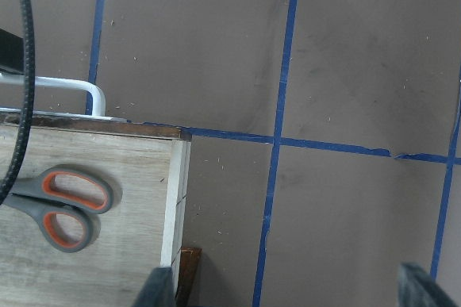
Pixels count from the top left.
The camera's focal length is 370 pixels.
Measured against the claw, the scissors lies left.
